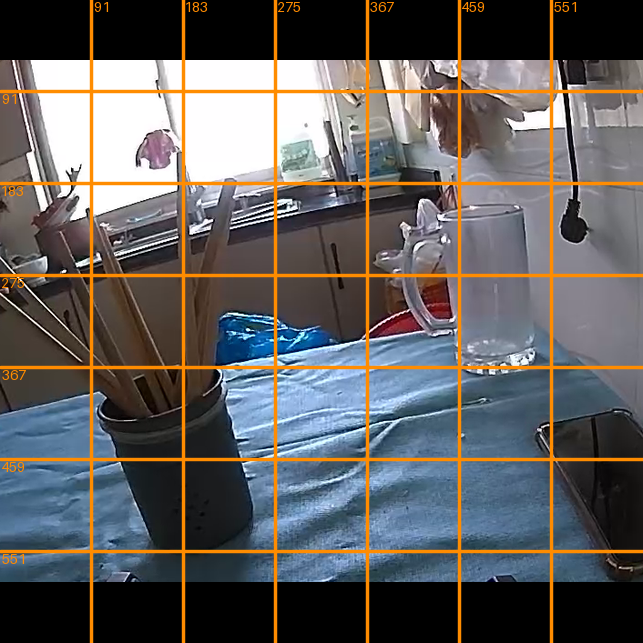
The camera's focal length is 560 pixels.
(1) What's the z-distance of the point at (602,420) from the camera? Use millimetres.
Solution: 373
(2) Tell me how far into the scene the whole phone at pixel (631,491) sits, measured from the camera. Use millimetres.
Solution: 294
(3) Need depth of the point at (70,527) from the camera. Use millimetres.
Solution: 379
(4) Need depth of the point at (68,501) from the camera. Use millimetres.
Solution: 420
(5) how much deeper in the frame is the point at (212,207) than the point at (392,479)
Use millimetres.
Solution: 1638
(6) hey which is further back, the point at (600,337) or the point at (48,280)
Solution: point at (48,280)
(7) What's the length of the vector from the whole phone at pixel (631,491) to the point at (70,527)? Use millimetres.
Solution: 401
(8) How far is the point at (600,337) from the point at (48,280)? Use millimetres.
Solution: 1483
